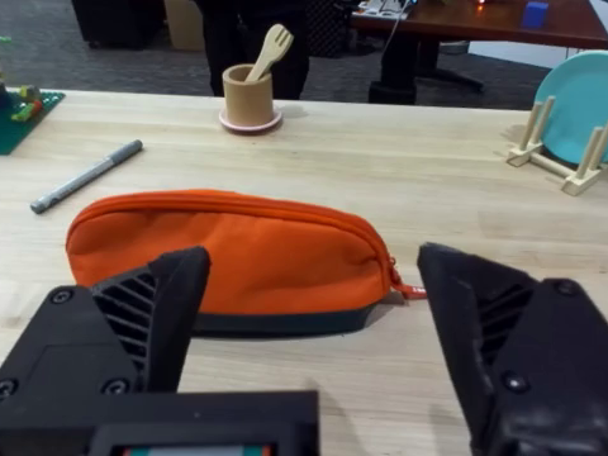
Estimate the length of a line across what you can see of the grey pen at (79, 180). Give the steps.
Real span ≈ 13.8 cm
Endpoints: (33, 210), (141, 143)
Apparent span = √((141 − 33)² + (210 − 143)²) = 127 px
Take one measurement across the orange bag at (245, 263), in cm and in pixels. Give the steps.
Real span ≈ 9.9 cm
Endpoints: (242, 330), (249, 196)
Apparent span = √((249 − 242)² + (330 − 196)²) = 134 px
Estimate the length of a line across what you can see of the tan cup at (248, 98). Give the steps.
Real span ≈ 8.0 cm
Endpoints: (245, 63), (251, 125)
Apparent span = √((251 − 245)² + (125 − 63)²) = 62 px
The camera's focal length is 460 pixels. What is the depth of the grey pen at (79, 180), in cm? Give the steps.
Depth = focal length × real span / apparent span = 460 × 13.8 / 127 = 50.0 cm
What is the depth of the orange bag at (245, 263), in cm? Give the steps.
Depth = focal length × real span / apparent span = 460 × 9.9 / 134 = 34.0 cm
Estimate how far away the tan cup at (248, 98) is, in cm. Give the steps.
Depth = focal length × real span / apparent span = 460 × 8.0 / 62 = 59.4 cm
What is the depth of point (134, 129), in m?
0.580
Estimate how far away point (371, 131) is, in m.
0.582
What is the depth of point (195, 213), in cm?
31.2
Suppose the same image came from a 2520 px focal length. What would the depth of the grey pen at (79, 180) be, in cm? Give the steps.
Depth = focal length × real span / apparent span = 2520 × 13.8 / 127 = 273.8 cm
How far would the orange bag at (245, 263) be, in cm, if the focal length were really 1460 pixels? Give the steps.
Depth = focal length × real span / apparent span = 1460 × 9.9 / 134 = 107.9 cm
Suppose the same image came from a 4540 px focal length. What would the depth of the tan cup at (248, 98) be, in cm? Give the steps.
Depth = focal length × real span / apparent span = 4540 × 8.0 / 62 = 585.8 cm
